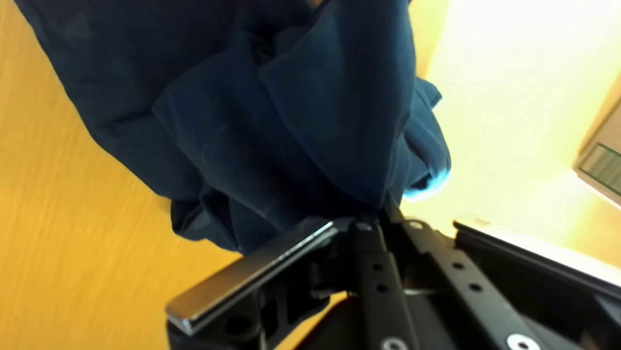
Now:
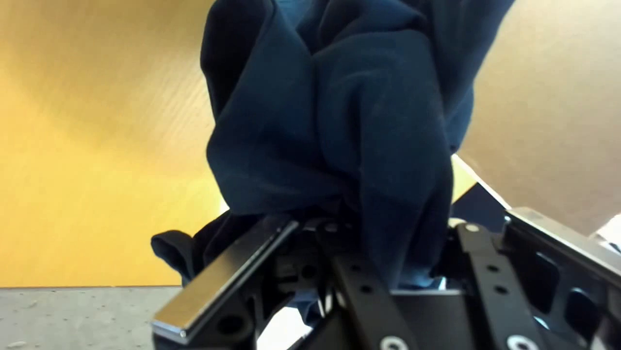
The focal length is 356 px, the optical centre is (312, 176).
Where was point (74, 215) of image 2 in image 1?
hidden
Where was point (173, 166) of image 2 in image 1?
hidden
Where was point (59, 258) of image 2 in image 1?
hidden
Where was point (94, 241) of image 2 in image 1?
hidden
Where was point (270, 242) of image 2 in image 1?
on the gripper
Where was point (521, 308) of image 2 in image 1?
on the gripper
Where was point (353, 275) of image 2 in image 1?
on the gripper
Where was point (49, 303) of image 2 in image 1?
out of view
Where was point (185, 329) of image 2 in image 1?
on the gripper
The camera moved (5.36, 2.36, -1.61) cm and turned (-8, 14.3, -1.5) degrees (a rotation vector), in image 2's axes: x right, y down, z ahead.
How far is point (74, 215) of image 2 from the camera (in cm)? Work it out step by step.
In image 1: hidden, so can't triangulate
Depth ~ 38.6 cm
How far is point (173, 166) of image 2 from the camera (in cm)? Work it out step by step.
In image 1: hidden, so can't triangulate
Depth ~ 40.1 cm
